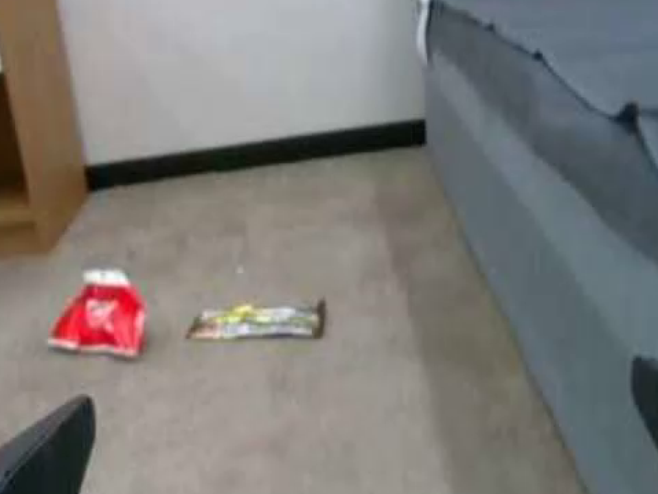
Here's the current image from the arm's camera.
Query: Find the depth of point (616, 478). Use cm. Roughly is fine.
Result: 55
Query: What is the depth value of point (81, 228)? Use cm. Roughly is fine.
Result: 143
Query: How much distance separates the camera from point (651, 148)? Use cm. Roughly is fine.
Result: 44
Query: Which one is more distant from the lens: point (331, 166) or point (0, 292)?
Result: point (331, 166)
